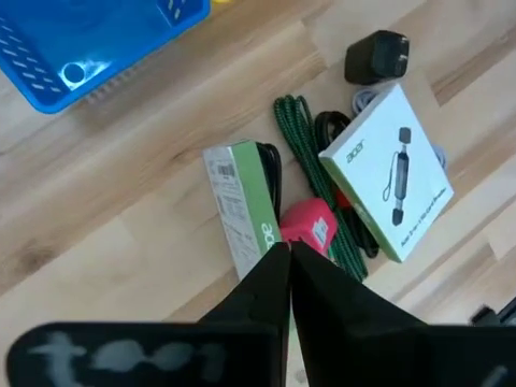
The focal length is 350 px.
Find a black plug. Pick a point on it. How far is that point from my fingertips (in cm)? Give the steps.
Where the fingertips would meet: pixel (294, 257), depth ≈ 11.0 cm
Black plug: pixel (377, 56), depth ≈ 25.7 cm
Forward = object depth - fingertip depth = 25.7 - 11.0 = 14.7 cm
Right of the fingertips ≈ 7.6 cm
Down from the fingertips ≈ -12.3 cm
Straight-line distance = √(forward² + right² + down²) = √(14.7² + 7.6² + (-12.3)²) = 20.6 cm
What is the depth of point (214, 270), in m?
0.283
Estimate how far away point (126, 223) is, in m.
0.259
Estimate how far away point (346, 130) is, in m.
0.259
